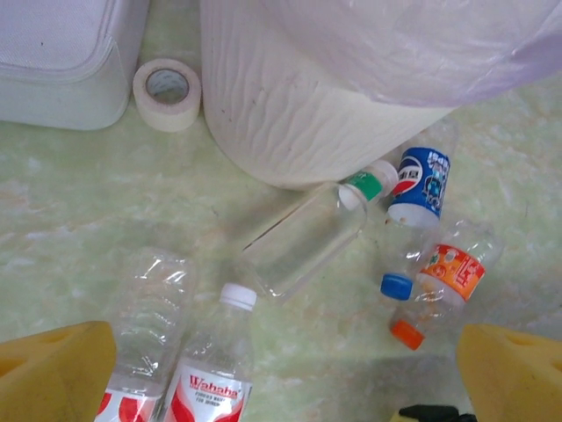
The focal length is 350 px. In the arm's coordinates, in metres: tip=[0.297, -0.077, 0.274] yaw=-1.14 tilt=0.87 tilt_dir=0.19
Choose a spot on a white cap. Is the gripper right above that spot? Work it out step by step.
White cap: pixel (234, 294)
Spot straight below the gripper: (211, 323)
Error right in the picture ≈ 0.015 m
Error up in the picture ≈ 0.024 m
Picture right, in the arm's axes = (cos(yaw), sin(yaw)) = (cos(-1.14), sin(-1.14)) = (0.418, -0.909)
Picture up, in the arm's axes = (-sin(yaw), cos(yaw)) = (0.909, 0.418)
Move = error right × picture right + error up × picture up = 0.015 × (0.418, -0.909) + 0.024 × (0.909, 0.418) = (0.028, -0.004) m
New position = tip + move = (0.297, -0.077) + (0.028, -0.004) = (0.325, -0.081) m
Distance to move = √(0.028² + (-0.004)²) = 0.028 m
Lined up (within 0.02 m)? 0.028 ≥ 0.02, so no
